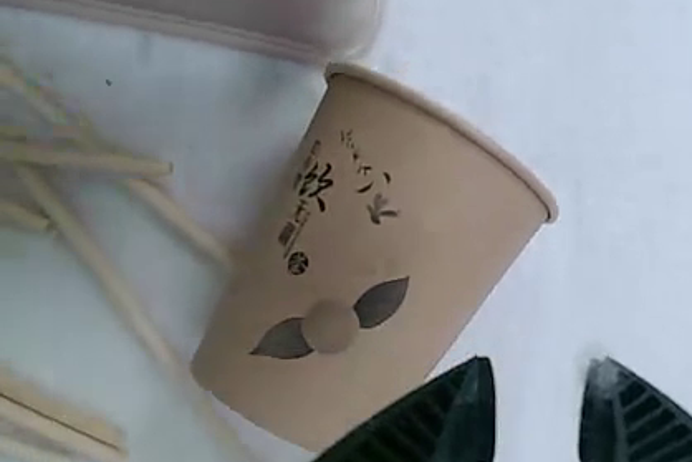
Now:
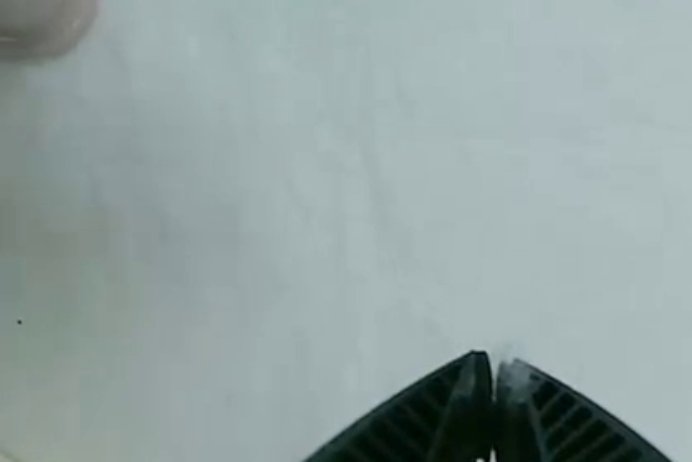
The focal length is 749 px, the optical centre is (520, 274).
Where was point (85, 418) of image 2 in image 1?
hidden
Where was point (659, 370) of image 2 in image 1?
out of view
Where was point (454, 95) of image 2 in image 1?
[655, 157]
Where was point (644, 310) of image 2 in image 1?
out of view
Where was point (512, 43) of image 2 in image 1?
out of view
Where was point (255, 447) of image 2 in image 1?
hidden
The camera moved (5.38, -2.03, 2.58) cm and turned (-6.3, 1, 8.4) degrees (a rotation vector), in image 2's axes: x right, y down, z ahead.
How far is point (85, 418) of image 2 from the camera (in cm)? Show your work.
Match in image 1: hidden, so can't triangulate
Depth by eye ~ 21.2 cm
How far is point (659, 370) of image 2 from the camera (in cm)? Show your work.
Match in image 1: out of view, so can't triangulate
Depth by eye ~ 24.5 cm
